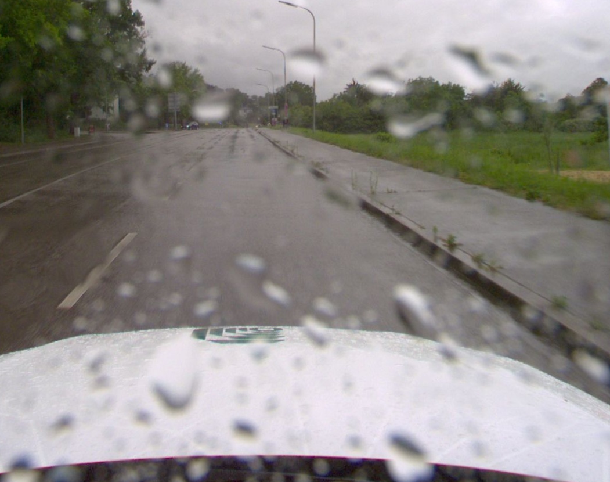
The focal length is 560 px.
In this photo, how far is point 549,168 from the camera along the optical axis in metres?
10.6

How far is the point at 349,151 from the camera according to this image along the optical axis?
20.9 m

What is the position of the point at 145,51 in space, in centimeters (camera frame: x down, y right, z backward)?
(-1848, -1621, -5265)

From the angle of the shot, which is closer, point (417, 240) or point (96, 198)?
point (417, 240)

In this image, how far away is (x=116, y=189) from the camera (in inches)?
457

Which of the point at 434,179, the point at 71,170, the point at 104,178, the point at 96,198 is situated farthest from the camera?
the point at 71,170

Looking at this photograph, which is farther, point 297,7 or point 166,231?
point 297,7

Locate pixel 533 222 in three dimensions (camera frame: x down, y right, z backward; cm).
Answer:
(-29, 272, -750)

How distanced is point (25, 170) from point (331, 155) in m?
10.2

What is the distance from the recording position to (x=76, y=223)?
26.0ft

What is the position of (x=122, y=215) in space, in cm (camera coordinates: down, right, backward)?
(-38, -292, -868)

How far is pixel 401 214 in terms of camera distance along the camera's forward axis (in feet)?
27.4

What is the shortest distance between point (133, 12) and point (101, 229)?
50.6m

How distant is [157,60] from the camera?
5573 centimetres

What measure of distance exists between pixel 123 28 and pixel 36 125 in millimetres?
12577

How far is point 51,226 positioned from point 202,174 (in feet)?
23.2

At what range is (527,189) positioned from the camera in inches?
378

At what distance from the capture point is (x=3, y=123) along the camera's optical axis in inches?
1389

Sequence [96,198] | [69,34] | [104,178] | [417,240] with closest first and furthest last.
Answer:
[417,240]
[96,198]
[104,178]
[69,34]

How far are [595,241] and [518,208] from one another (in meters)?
2.07

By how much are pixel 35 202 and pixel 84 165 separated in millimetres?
8116

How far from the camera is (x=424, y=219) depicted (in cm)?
805

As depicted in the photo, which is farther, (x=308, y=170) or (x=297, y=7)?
(x=297, y=7)
